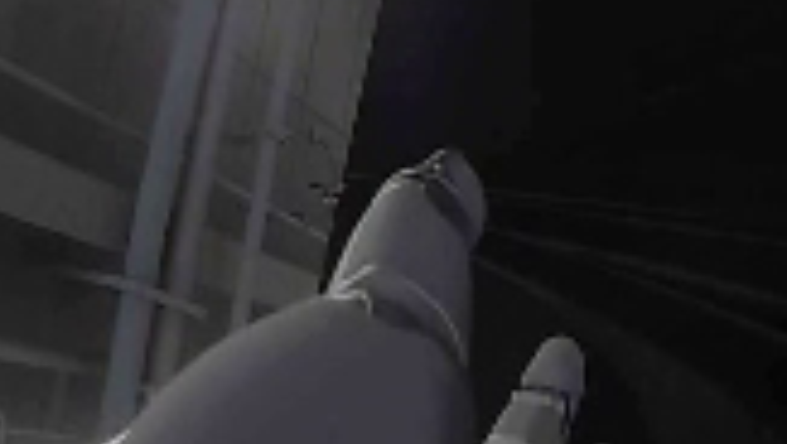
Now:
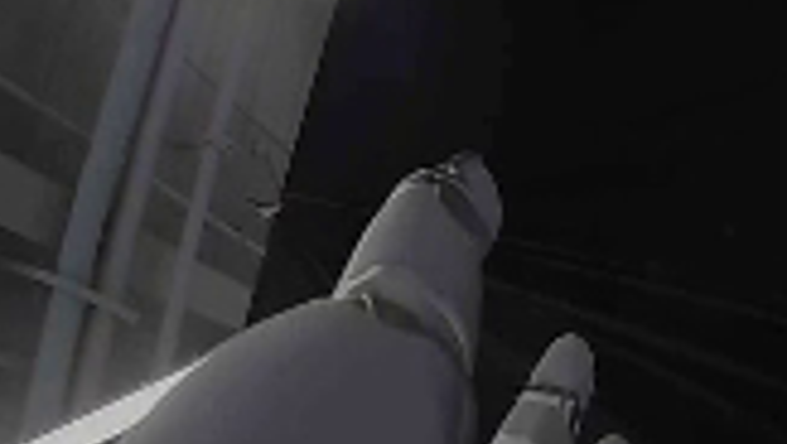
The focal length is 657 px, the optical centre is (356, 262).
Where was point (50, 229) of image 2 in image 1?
[115, 233]
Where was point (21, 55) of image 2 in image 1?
[75, 65]
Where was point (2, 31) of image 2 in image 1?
[54, 44]
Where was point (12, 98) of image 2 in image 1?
[69, 109]
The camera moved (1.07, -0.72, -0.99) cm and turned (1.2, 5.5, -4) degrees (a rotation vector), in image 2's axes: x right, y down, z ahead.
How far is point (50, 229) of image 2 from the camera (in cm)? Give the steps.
In image 1: (115, 233)
Lens distortion: too large to triangulate
Depth ≈ 227.0 cm
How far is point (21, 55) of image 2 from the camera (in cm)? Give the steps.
In image 1: (75, 65)
Lens distortion: too large to triangulate
Depth ≈ 219.5 cm
